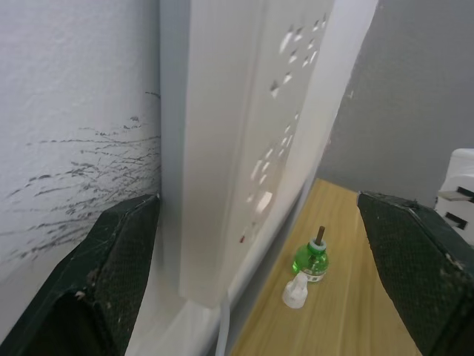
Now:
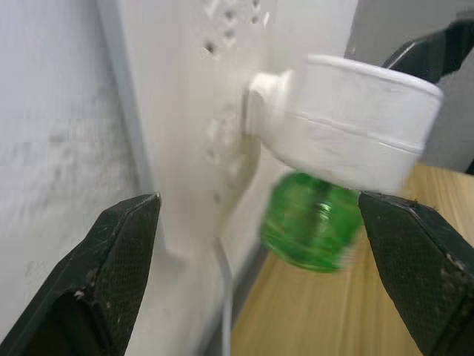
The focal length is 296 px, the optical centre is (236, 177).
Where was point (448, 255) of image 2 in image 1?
on the gripper
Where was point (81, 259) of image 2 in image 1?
on the gripper
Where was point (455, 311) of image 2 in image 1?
on the gripper
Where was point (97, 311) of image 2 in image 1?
on the gripper
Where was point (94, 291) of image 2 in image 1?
on the gripper
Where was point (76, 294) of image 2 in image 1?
on the gripper
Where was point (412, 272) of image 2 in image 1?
on the gripper
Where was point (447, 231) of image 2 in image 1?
on the gripper
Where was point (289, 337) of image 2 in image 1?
out of view
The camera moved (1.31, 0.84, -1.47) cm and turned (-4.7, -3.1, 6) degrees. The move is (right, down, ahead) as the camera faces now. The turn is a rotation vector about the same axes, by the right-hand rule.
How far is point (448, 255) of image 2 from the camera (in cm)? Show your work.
Match in image 1: it moves with the camera, so can't triangulate
Estimated depth: about 6.1 cm
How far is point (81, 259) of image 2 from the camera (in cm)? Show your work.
Match in image 1: it moves with the camera, so can't triangulate
Estimated depth: about 6.2 cm
